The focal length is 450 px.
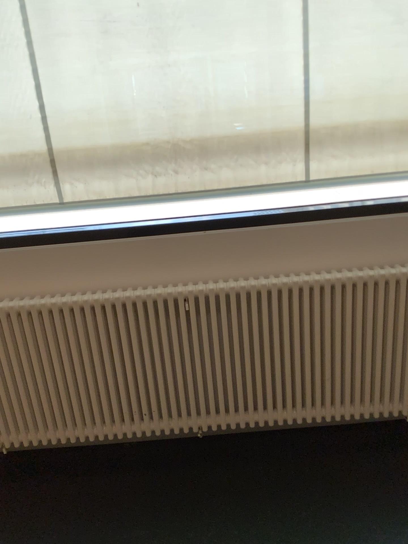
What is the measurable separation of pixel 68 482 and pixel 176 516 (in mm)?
554

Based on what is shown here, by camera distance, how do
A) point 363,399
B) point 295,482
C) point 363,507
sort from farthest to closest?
point 363,399
point 295,482
point 363,507

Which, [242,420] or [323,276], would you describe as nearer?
[323,276]

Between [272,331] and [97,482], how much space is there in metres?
1.05

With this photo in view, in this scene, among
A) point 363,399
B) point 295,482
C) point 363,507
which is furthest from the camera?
point 363,399

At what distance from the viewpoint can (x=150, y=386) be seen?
2.12 meters

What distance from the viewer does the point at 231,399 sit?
2.13 m

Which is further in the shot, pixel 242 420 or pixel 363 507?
pixel 242 420

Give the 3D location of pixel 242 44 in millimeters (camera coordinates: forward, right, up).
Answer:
(1970, 172, 970)

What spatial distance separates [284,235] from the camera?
1.97 meters

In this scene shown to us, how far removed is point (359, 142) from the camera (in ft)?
14.6

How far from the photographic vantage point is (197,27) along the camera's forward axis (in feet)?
6.33

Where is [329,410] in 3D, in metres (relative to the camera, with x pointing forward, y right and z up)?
(2.12, 0.60, -0.68)

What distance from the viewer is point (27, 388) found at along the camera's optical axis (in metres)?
2.10

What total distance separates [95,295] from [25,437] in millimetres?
850

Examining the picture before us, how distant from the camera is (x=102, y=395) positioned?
6.95 ft

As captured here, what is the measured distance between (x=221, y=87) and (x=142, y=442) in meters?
1.75

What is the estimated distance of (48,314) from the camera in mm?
1982

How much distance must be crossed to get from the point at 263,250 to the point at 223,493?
1.06 meters

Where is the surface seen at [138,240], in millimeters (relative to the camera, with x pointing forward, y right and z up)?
(1998, -289, 115)

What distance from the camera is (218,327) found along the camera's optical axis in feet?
6.76

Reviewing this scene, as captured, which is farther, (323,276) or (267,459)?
(267,459)

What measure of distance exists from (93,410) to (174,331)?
1.87 feet
